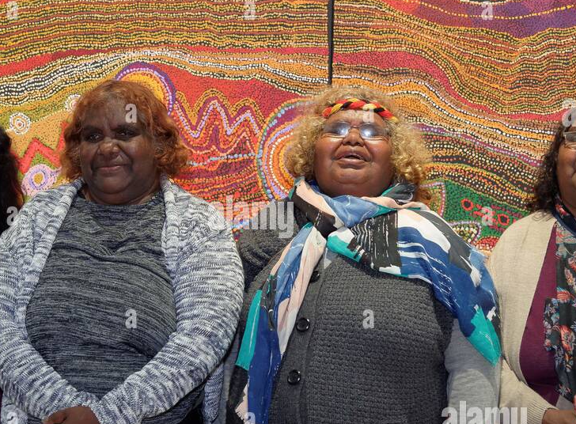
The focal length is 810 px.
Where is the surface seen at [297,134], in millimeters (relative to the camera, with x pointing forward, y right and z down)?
(2717, 32, -259)

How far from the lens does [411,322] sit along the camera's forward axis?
2.14m

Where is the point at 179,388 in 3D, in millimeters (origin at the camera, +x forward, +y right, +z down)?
(2062, -282, 459)

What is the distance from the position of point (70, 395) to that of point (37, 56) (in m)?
1.78

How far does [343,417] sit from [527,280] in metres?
0.80

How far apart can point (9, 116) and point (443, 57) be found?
179 centimetres

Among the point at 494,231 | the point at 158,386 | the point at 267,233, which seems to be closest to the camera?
the point at 158,386

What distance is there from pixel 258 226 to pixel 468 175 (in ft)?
3.51

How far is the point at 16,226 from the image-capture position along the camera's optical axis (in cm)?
233

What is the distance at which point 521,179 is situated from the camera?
324cm

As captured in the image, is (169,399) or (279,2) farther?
(279,2)

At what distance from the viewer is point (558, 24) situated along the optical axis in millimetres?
3279

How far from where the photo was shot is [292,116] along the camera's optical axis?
130 inches

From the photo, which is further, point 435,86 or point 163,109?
point 435,86

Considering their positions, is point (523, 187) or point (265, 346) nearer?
point (265, 346)

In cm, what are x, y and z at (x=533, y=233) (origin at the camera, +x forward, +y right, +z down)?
(261, 78, 7)

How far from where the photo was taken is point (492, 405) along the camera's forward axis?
2109 mm

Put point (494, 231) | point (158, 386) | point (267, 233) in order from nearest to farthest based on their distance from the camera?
point (158, 386) → point (267, 233) → point (494, 231)

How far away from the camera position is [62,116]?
3.31 meters

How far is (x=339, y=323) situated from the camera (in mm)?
2148

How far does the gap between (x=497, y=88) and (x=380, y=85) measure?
18.0 inches

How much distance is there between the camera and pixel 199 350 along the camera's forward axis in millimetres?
2108

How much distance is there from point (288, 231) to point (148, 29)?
131cm
